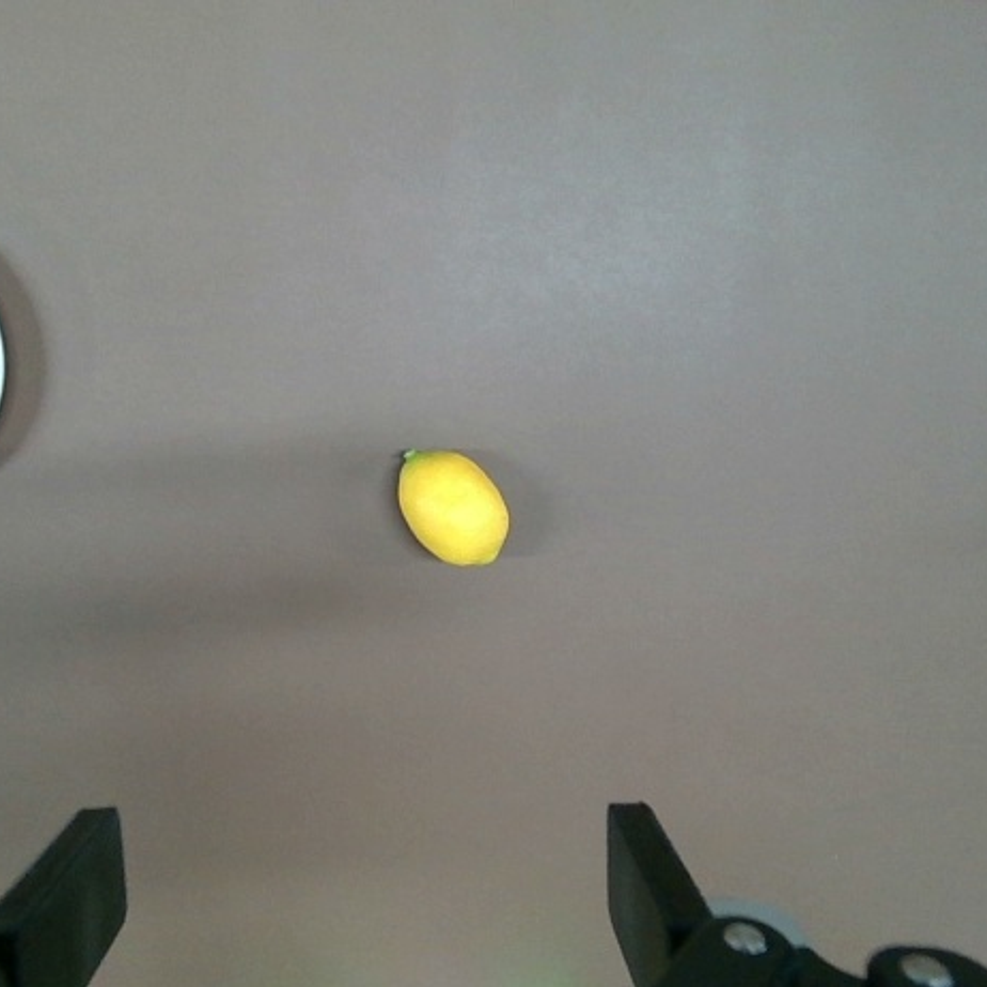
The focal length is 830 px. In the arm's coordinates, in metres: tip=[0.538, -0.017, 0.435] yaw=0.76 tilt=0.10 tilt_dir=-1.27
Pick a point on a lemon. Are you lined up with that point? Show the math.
Lemon: at (451, 503)
Where the gripper would land: (424, 489)
Gap right in the picture ≈ 0.017 m
Gap up in the picture ≈ -0.008 m
Picture right, in the arm's axes = (cos(yaw), sin(yaw)) = (cos(0.76), sin(0.76)) = (0.725, 0.689)
Picture up, in the arm's axes = (-sin(yaw), cos(yaw)) = (-0.689, 0.725)
Move = gap right × picture right + gap up × picture up = 0.017 × (0.725, 0.689) + (-0.008) × (-0.689, 0.725) = (0.018, 0.006) m
Target = tip + move = (0.538, -0.017) + (0.018, 0.006) = (0.556, -0.011) m
Distance to move = √(0.018² + 0.006²) = 0.019 m
Lined up (within 0.02 m)? 0.019 < 0.02, so yes
